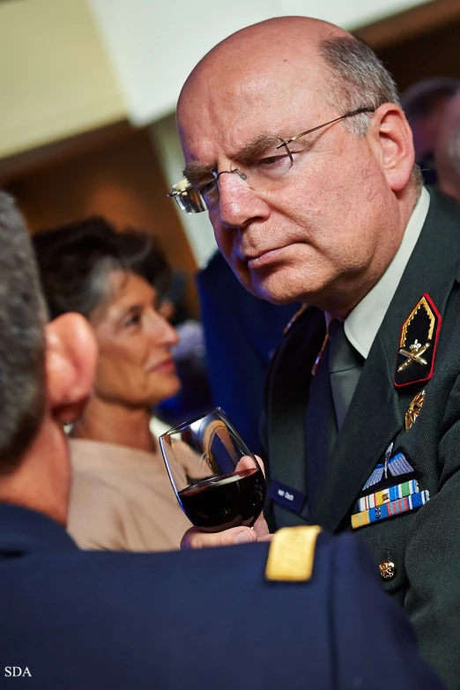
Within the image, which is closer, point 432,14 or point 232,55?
point 232,55

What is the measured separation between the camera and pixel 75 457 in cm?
280

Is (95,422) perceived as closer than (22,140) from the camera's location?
Yes

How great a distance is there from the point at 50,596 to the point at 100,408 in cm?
223

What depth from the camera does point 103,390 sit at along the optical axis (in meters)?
3.06

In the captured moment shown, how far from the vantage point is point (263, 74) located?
1.71 meters

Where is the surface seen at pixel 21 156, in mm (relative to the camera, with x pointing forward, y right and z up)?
(6199, -1522, 1378)

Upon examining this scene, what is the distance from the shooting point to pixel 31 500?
94 cm

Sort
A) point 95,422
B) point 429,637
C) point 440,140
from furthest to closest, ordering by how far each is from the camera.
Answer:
point 440,140, point 95,422, point 429,637

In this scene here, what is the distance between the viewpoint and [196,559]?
821 mm

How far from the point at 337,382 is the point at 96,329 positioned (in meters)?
1.50

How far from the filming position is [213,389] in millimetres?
3076

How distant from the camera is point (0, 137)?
601 centimetres

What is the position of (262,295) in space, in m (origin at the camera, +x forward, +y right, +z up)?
(1.75, 0.07, 0.10)

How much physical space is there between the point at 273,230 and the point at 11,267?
89cm

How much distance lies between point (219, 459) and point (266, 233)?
56 cm

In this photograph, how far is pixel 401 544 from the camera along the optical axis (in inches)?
55.0

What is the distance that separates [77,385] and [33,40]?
543 centimetres

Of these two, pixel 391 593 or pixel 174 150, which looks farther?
pixel 174 150

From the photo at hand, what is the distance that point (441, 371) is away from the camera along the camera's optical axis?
55.3 inches

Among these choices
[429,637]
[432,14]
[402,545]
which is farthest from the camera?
[432,14]

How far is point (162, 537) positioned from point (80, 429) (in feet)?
2.13

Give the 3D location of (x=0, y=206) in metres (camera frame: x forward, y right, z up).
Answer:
(0.91, -0.25, 0.15)
